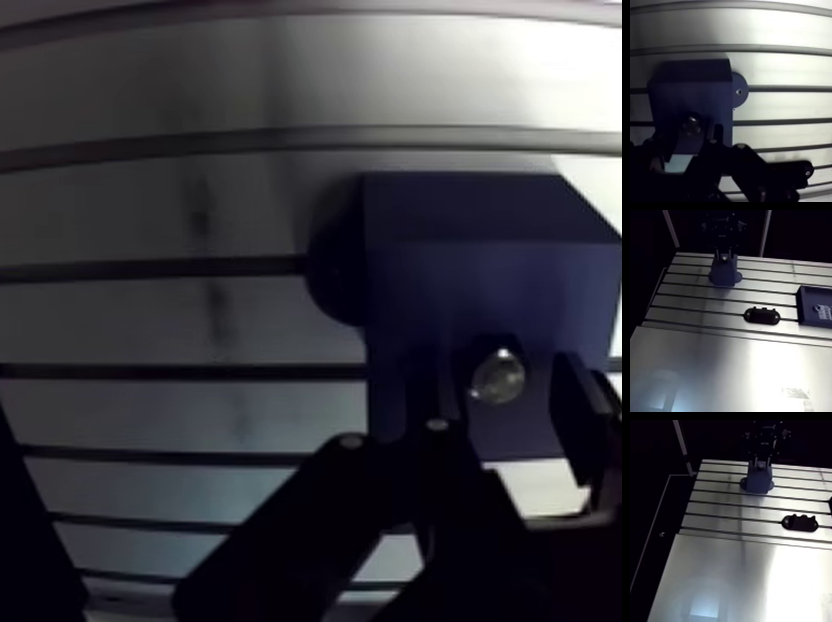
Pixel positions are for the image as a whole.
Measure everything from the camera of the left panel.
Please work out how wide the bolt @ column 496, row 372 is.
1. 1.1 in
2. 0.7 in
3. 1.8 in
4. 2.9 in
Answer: 2
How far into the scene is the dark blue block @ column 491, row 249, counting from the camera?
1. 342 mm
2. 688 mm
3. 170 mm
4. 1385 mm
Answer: 3
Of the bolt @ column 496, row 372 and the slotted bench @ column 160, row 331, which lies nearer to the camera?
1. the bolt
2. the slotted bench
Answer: 1
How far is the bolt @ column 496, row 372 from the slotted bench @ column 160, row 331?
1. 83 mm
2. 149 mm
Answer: 2
